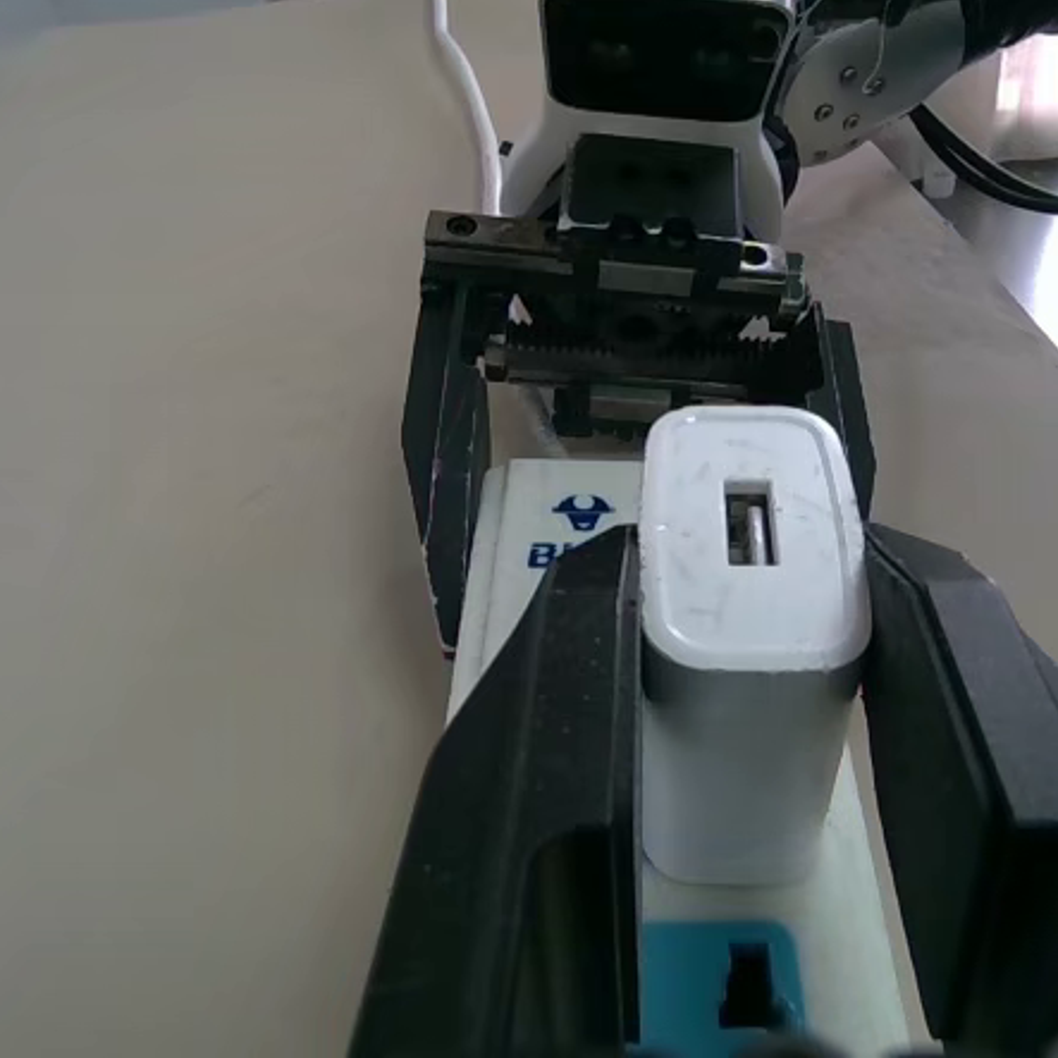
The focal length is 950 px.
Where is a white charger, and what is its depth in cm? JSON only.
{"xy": [753, 607], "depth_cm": 9.0}
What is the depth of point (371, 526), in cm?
21.3
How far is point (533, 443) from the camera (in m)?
0.227
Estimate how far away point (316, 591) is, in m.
0.201
